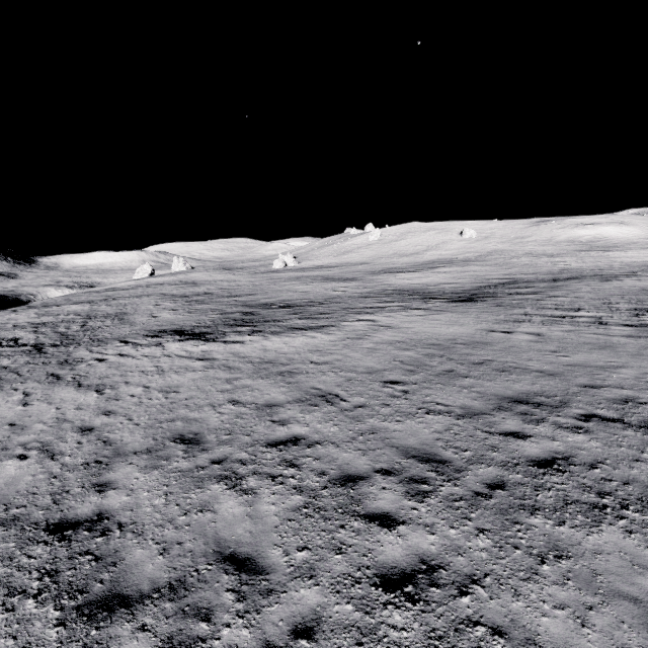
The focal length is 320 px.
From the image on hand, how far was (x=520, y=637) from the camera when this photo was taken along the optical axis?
377 cm

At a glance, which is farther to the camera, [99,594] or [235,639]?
[99,594]

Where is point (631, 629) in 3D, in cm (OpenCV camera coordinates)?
(358, 355, 377)

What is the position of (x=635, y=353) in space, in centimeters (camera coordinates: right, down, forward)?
(1147, 110, 1194)

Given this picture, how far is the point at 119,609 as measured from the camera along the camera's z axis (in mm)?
4395

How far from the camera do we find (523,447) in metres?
7.15

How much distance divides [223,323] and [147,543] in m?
18.3

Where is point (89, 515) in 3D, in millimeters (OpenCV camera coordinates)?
(-4394, 3597, 6074)

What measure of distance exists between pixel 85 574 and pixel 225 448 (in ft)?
10.9

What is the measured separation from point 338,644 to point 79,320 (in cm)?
3227

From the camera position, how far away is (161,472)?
23.6 ft

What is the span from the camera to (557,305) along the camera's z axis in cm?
2088

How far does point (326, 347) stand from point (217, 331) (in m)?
8.55

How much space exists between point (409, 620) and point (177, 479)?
5099 millimetres

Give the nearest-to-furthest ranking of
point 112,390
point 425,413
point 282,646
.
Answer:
point 282,646 → point 425,413 → point 112,390

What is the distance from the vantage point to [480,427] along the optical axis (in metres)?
8.00

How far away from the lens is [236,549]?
517 cm

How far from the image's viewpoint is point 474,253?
61.1 m

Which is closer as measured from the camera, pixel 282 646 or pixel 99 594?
pixel 282 646

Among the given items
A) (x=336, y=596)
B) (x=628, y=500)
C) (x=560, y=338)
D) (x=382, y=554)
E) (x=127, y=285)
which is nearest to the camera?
(x=336, y=596)

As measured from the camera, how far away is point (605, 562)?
455cm

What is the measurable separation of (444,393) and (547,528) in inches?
194

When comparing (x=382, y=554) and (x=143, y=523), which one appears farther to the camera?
(x=143, y=523)
